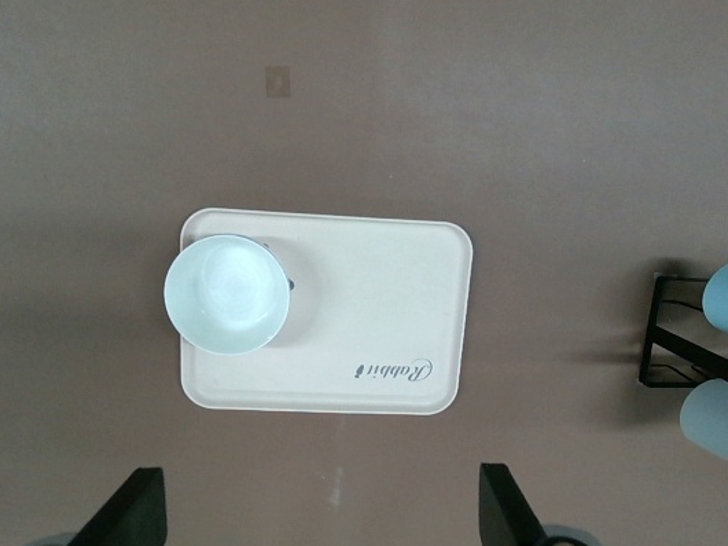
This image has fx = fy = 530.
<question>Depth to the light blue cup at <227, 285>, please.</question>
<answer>About 21.8 inches.</answer>
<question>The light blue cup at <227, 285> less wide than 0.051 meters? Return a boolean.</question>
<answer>False</answer>
